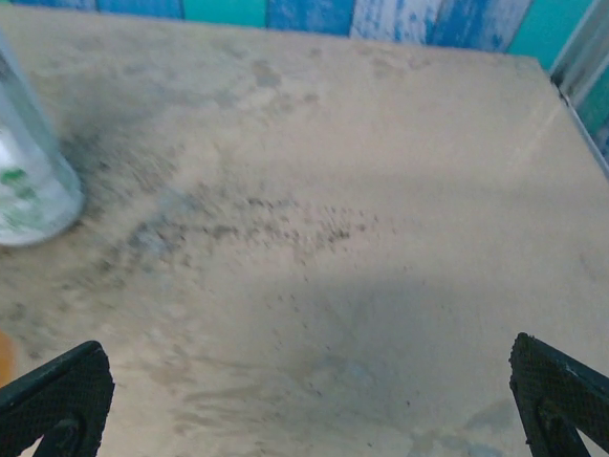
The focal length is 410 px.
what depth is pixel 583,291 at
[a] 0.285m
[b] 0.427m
a
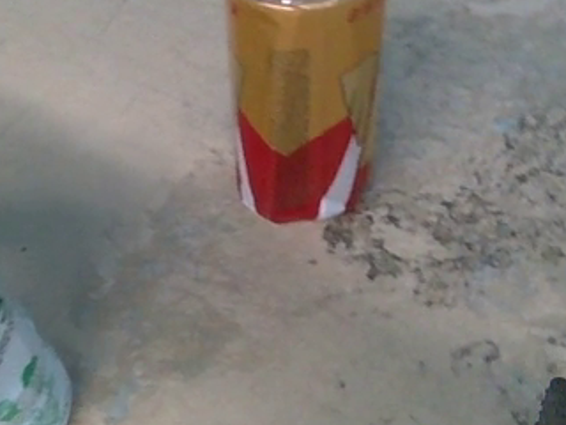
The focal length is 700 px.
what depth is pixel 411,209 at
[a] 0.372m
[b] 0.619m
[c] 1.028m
a
